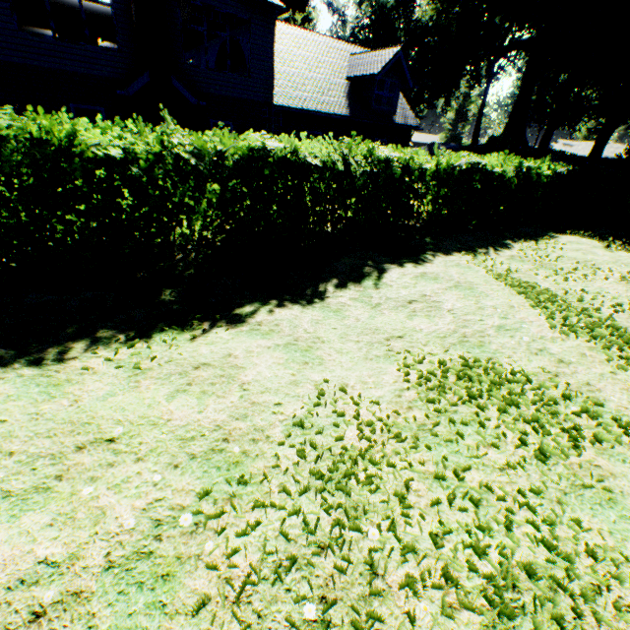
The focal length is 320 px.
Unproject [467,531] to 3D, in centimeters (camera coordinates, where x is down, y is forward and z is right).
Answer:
(167, 243, 117)

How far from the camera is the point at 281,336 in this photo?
4.75 metres

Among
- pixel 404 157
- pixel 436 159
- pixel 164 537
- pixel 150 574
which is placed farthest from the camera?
pixel 436 159

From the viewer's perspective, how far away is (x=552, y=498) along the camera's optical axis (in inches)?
109

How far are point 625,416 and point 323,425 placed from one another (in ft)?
12.0

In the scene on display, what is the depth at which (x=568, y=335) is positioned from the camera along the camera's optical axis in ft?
16.3

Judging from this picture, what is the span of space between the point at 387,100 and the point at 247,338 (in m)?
21.1

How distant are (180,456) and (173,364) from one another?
1441 millimetres

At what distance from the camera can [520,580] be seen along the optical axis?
7.23ft

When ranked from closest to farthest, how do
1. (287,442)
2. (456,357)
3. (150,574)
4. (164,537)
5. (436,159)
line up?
1. (150,574)
2. (164,537)
3. (287,442)
4. (456,357)
5. (436,159)

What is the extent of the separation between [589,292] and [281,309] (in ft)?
24.1

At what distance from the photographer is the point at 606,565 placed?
7.69ft

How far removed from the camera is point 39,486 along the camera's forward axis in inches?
99.9

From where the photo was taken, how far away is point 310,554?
225 centimetres

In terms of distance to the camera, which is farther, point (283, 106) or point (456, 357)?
point (283, 106)

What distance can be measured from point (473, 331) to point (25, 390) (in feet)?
19.9

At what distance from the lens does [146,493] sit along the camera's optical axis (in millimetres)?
2568

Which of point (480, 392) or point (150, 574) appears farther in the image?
point (480, 392)

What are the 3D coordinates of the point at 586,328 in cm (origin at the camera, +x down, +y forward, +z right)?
(22, 532, 458)

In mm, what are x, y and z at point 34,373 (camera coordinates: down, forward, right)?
(675, 3629, -3226)

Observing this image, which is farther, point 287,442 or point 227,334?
point 227,334

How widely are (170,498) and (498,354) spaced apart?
4.58 m

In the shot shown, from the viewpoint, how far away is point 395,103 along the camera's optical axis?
19109 mm
